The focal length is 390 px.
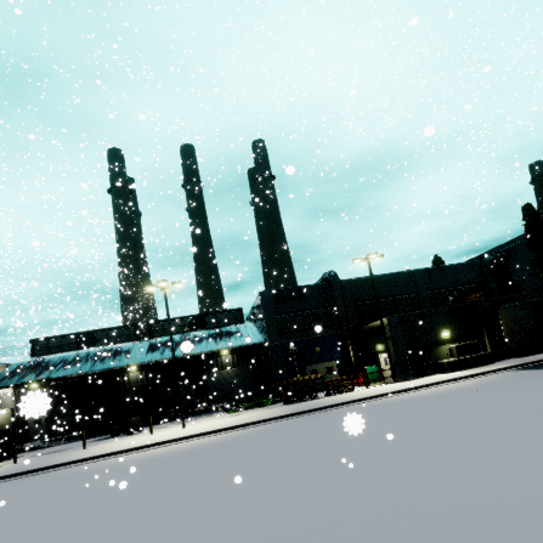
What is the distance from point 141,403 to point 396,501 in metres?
31.3

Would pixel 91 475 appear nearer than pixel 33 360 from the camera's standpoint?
Yes

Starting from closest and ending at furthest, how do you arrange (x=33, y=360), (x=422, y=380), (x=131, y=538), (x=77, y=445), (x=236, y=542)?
(x=236, y=542), (x=131, y=538), (x=422, y=380), (x=77, y=445), (x=33, y=360)

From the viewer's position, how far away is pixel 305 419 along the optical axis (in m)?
20.1

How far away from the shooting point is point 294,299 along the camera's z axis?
36855 millimetres

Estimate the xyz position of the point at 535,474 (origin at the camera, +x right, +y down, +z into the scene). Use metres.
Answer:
(5.12, 3.97, 6.93)

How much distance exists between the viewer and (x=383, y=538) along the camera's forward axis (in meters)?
5.62

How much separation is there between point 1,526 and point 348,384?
22591 millimetres

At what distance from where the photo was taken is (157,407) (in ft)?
120

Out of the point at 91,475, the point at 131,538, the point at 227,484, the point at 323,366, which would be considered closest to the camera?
the point at 131,538

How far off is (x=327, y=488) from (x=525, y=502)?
407 centimetres

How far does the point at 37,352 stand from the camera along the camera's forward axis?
138 ft

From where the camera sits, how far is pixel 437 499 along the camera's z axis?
21.9 ft

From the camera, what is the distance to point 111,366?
113ft

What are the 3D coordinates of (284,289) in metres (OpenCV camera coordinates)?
(1.36, 2.05, 37.00)

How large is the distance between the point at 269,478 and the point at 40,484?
11989 millimetres

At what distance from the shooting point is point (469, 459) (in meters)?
8.52

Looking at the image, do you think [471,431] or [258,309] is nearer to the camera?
[471,431]

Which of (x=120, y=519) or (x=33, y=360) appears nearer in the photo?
(x=120, y=519)

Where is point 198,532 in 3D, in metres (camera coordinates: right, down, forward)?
(-1.46, 5.31, 7.40)

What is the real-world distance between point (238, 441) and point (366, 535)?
40.6 feet

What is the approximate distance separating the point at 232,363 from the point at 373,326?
55.3 feet

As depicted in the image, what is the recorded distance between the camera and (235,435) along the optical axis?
19.4m
